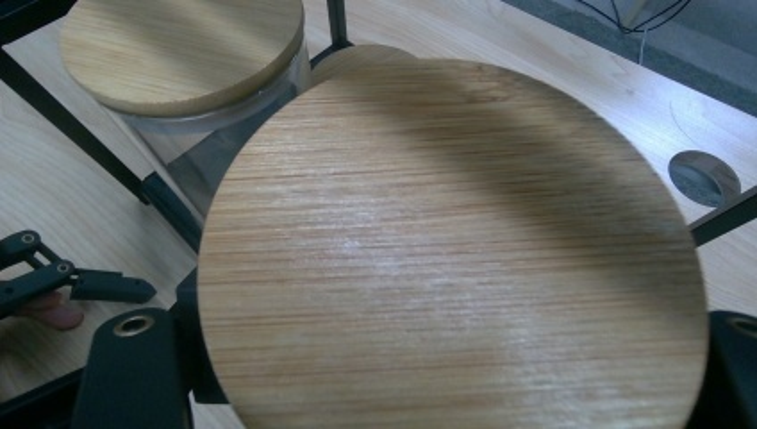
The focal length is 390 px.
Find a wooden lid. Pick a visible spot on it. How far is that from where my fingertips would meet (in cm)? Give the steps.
Where the fingertips would meet: pixel (408, 244), depth ≈ 11.2 cm
Wooden lid: pixel (166, 58), depth ≈ 10.6 cm
Ahead = object depth - fingertip depth = 10.6 - 11.2 = -0.6 cm
Right of the fingertips ≈ -6.7 cm
Down from the fingertips ≈ -5.2 cm
Total distance = √(ahead² + right² + down²) = √((-0.6)² + (-6.7)² + (-5.2)²) = 8.5 cm
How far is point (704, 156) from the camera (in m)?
0.301
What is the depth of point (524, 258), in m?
0.061
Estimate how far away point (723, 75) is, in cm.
129.7
